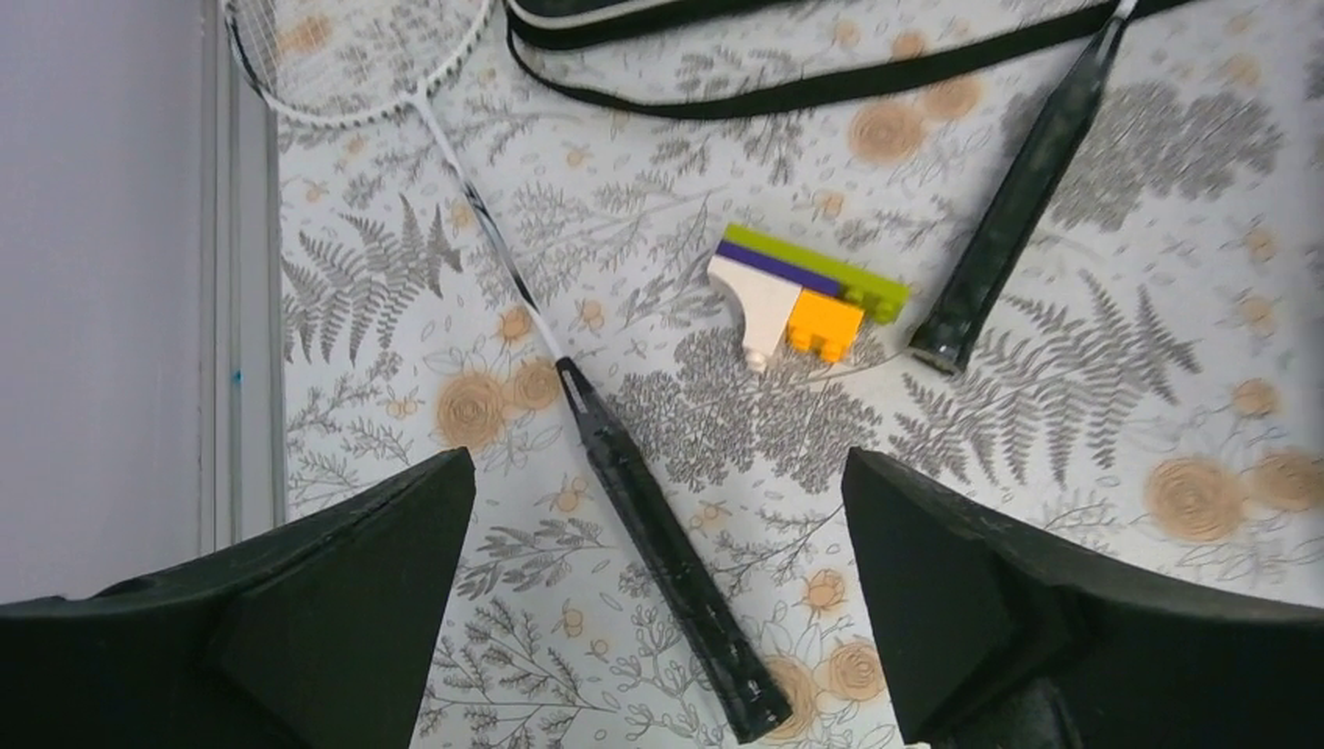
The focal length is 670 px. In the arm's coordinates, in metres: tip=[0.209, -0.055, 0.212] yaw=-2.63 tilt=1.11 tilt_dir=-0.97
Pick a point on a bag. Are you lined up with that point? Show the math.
Bag: at (558, 35)
Where the gripper would land if lowered vertically: (728, 507)
Offset right in the picture: about -0.095 m
Offset up in the picture: about 0.282 m
Picture right, in the arm's axes = (cos(yaw), sin(yaw)) = (cos(-2.63), sin(-2.63)) = (-0.872, -0.490)
Picture up, in the arm's axes = (-sin(yaw), cos(yaw)) = (0.490, -0.872)
Move = offset right * picture right + offset up * picture up = -0.095 * (-0.872, -0.490) + 0.282 * (0.490, -0.872) = (0.221, -0.199) m
New position = tip + move = (0.209, -0.055) + (0.221, -0.199) = (0.430, -0.254) m
Distance to move = sqrt(0.221^2 + (-0.199)^2) = 0.297 m
Lined up (within 0.02 m)? 0.297 >= 0.02, so no
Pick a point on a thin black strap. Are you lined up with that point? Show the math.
Thin black strap: at (893, 77)
Where the gripper would land if lowered vertically: (728, 507)
Offset right in the picture: about 0.099 m
Offset up in the picture: about 0.237 m
Picture right, in the arm's axes = (cos(yaw), sin(yaw)) = (cos(-2.63), sin(-2.63)) = (-0.872, -0.490)
Picture up, in the arm's axes = (-sin(yaw), cos(yaw)) = (0.490, -0.872)
Move = offset right * picture right + offset up * picture up = 0.099 * (-0.872, -0.490) + 0.237 * (0.490, -0.872) = (0.030, -0.255) m
New position = tip + move = (0.209, -0.055) + (0.030, -0.255) = (0.239, -0.310) m
Distance to move = sqrt(0.030^2 + (-0.255)^2) = 0.257 m
Lined up (within 0.02 m)? 0.257 >= 0.02, so no
